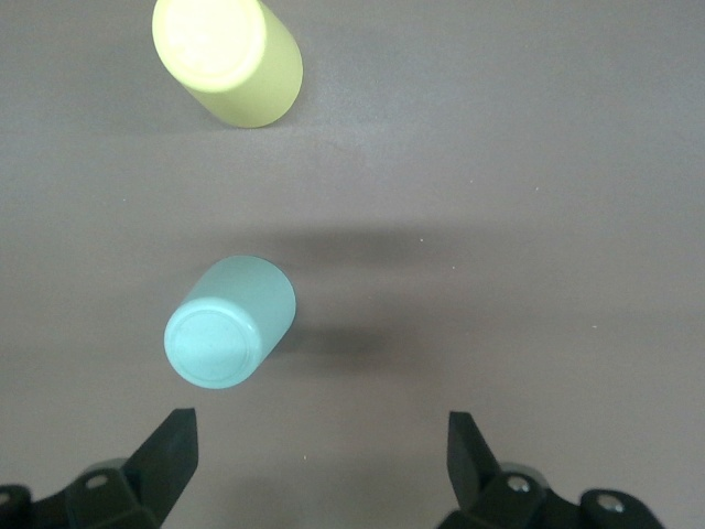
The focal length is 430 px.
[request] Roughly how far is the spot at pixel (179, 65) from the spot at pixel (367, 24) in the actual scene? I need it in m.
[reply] 0.135
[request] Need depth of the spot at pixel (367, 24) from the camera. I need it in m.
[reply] 0.283
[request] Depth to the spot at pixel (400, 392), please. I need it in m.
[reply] 0.340
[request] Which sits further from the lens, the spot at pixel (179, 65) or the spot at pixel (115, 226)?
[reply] spot at pixel (115, 226)
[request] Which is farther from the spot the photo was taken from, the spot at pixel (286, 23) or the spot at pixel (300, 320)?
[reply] spot at pixel (300, 320)
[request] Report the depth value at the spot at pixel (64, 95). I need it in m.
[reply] 0.290
